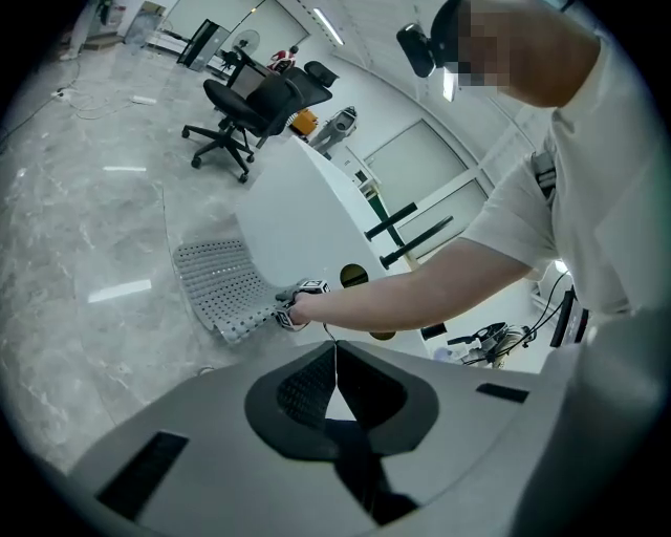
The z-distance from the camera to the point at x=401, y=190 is 3030 millimeters.
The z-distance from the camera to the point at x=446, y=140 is 2348 millimeters.
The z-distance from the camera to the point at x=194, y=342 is 412 millimeters.
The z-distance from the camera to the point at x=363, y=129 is 3027 millimeters.
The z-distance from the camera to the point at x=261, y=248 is 751 millimeters.
